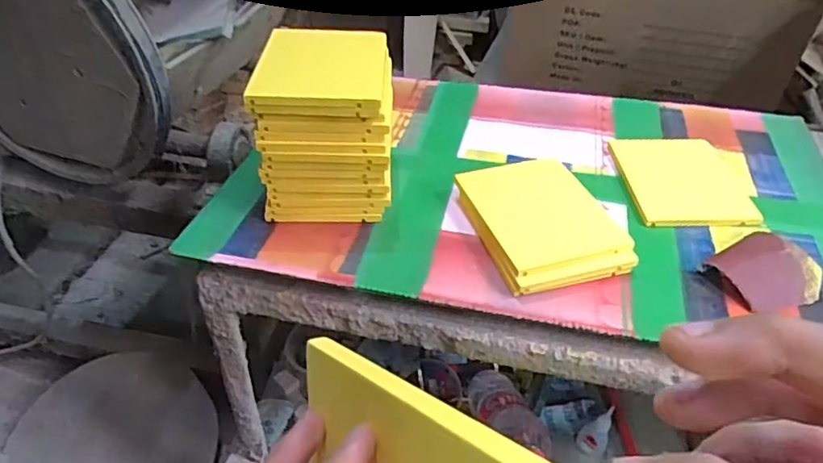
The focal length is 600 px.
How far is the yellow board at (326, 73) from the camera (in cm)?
53.4
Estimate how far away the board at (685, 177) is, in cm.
61.6
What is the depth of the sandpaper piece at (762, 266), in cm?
49.8
